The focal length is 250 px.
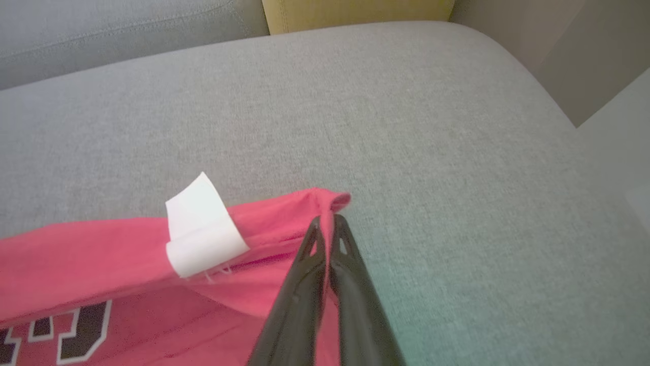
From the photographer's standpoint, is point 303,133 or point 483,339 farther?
point 303,133

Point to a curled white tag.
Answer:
[203,229]

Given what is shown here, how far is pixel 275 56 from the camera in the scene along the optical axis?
263mm

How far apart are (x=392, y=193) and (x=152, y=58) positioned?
0.304 meters

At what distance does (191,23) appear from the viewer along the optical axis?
1.256 ft

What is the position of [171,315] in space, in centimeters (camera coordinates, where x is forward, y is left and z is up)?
(14.0, 8.7, -6.4)

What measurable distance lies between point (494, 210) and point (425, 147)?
70 millimetres

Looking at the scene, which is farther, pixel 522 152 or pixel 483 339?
pixel 522 152

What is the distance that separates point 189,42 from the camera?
0.396m

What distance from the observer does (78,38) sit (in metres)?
0.359

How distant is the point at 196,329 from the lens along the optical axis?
13.8 cm

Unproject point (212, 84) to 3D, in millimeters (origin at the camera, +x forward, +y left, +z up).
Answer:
(238, 108, 114)

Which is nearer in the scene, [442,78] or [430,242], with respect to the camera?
[430,242]

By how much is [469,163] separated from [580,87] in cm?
36.5

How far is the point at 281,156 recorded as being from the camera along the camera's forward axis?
7.71 inches

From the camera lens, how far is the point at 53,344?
13.4cm

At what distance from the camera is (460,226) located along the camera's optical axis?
0.176 meters

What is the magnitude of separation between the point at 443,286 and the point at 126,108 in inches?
11.81
